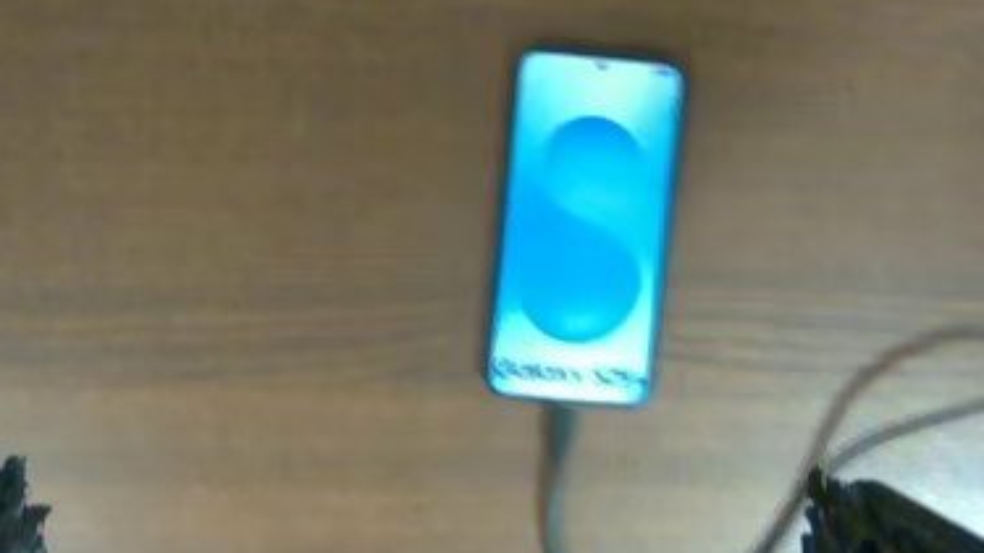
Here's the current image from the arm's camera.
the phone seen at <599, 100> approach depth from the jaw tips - 29.5 cm.
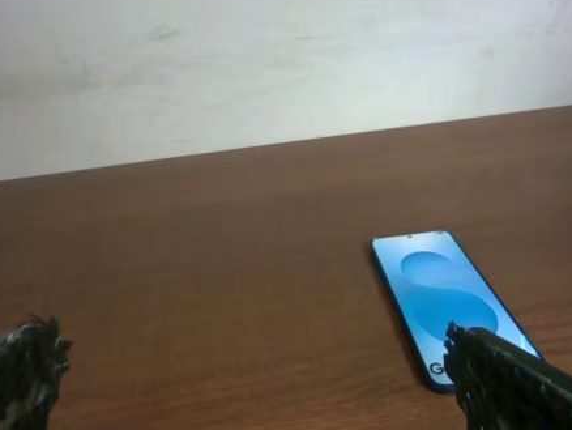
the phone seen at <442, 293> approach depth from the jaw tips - 19.3 cm.
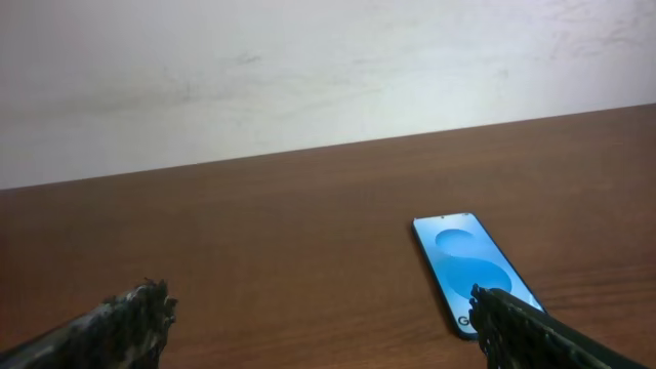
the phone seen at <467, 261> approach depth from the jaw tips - 19.4 cm.
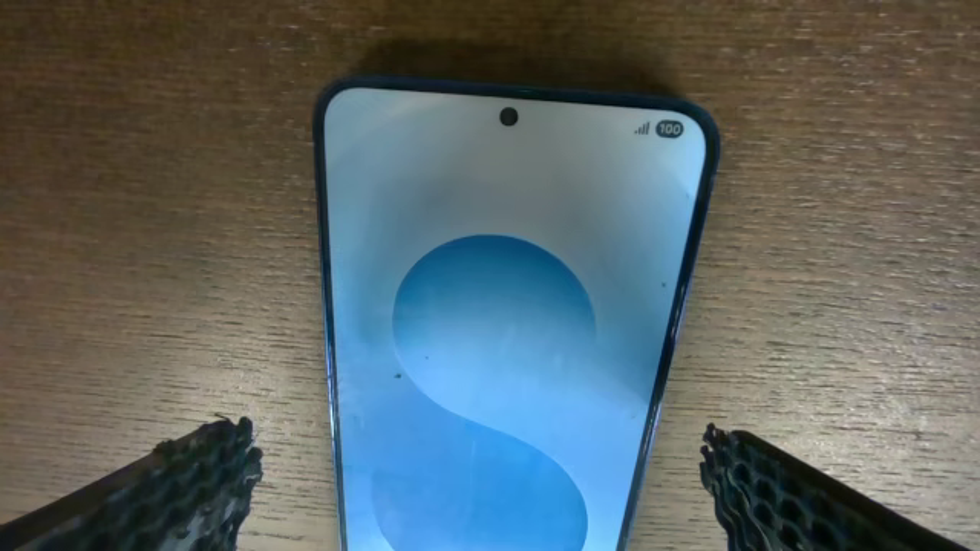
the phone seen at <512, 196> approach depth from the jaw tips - 2.5 cm.
